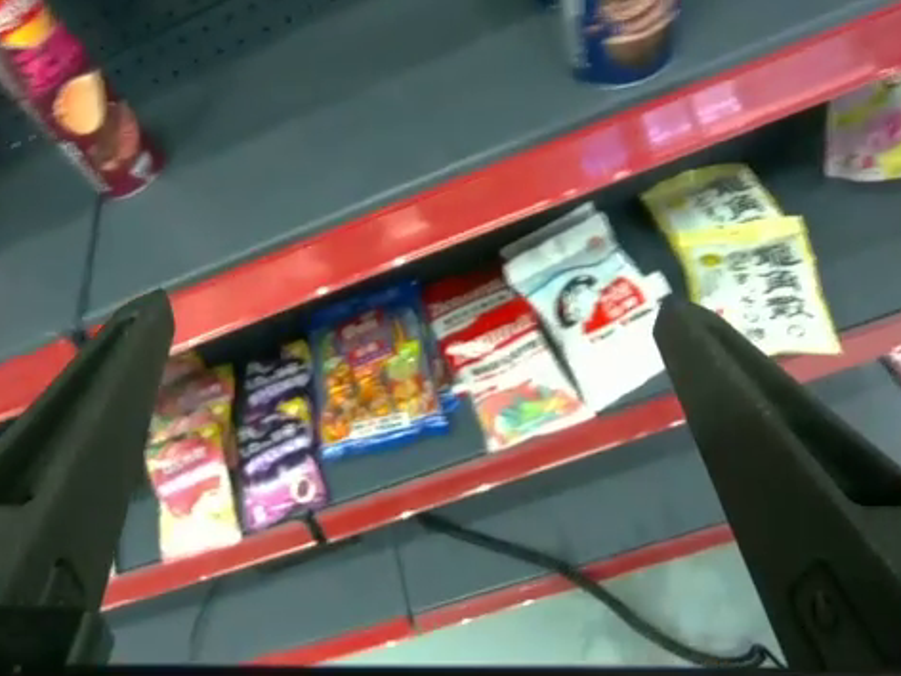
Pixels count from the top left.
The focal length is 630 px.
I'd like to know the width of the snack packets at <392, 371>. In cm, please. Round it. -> 16 centimeters wide.
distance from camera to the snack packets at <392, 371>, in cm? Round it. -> I'd say 81 centimeters.
